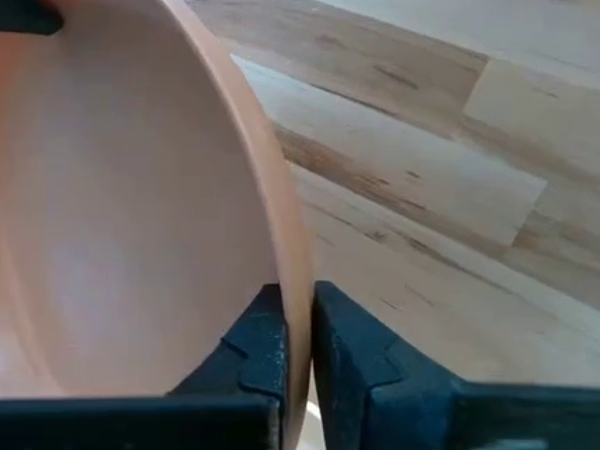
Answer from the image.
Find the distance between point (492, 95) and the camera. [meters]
Approximately 0.232 m.
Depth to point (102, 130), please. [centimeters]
Approximately 14.7 cm.
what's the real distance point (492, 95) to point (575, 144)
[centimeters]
Approximately 4.3 cm.
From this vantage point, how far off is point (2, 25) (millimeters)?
Approximately 130 mm.
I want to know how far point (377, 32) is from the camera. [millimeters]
Approximately 249 mm.
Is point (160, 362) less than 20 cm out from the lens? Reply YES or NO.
YES.
